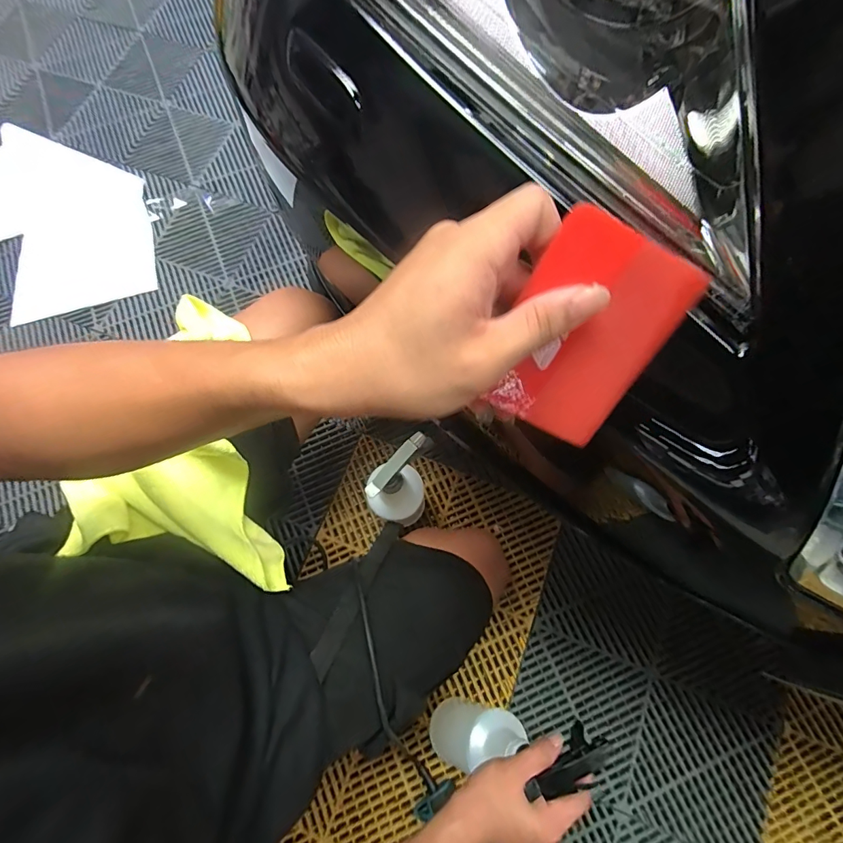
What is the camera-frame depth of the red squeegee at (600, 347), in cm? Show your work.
Edge pixels: (649, 238), (535, 427)
Actual size across the line of sight ≈ 11.1 cm
Size in the image = √((649 - 535)² + (427 - 238)²) = 221 px
Focal length ≈ 450 px
Depth = focal length · actual size / size in the image = 450 · 11.1 / 221 = 22.6 cm
